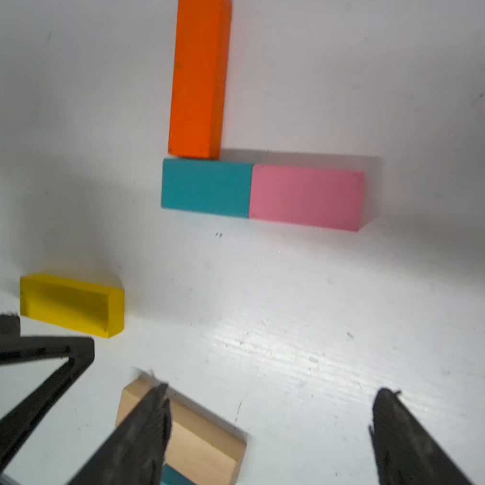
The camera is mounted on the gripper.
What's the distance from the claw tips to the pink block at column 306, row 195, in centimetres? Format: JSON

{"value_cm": 9.5}

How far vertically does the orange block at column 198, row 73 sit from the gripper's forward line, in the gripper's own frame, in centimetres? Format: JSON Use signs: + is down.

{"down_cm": -7.8}

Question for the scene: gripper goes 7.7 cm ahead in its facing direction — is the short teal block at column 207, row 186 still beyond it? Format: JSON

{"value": true}

